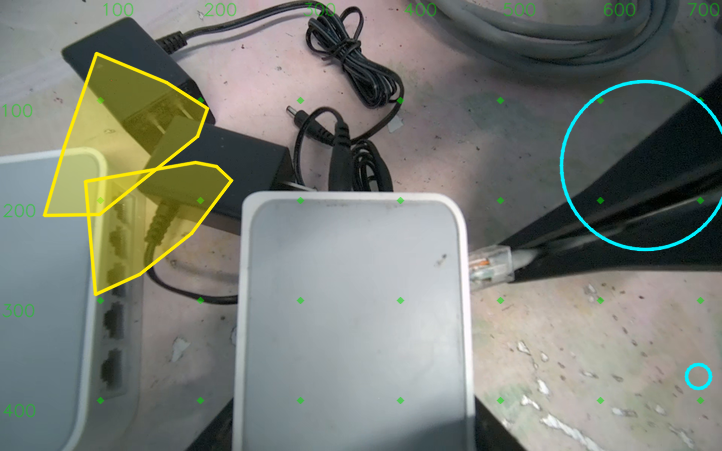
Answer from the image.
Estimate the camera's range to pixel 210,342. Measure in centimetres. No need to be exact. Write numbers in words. ten centimetres
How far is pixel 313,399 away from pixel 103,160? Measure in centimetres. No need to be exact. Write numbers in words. twelve centimetres
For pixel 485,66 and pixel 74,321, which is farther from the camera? pixel 485,66
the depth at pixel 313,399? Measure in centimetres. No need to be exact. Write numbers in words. seven centimetres
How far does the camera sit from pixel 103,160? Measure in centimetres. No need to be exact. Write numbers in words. ten centimetres
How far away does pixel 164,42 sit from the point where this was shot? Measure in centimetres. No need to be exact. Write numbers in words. fourteen centimetres
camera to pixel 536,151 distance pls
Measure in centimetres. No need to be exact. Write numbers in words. fifteen centimetres
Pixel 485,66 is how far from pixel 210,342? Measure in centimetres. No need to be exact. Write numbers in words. twenty-one centimetres
